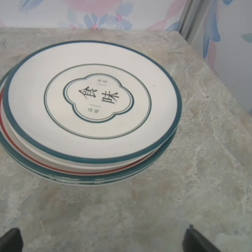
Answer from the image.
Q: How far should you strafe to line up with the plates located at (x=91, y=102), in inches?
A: Close to 0.4 inches to the left.
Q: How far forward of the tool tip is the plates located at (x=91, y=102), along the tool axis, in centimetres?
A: Looks like 12.3 centimetres.
